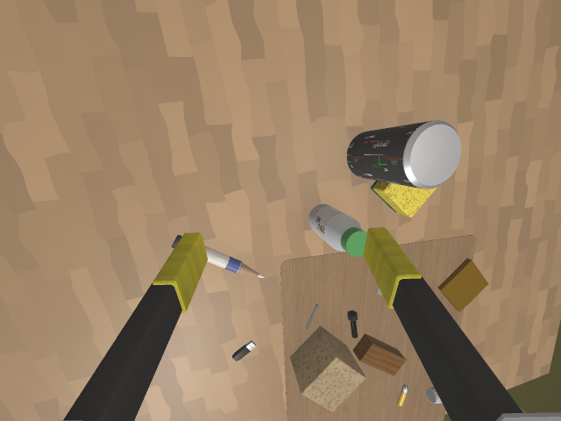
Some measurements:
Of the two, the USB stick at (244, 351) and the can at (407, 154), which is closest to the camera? The can.
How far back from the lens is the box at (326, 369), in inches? Around 13.1 in.
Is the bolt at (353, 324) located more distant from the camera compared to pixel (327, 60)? Yes.
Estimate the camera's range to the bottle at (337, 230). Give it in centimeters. Around 26.5 cm.
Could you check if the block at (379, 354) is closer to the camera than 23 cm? No.
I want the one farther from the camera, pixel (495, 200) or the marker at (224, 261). Pixel (495, 200).
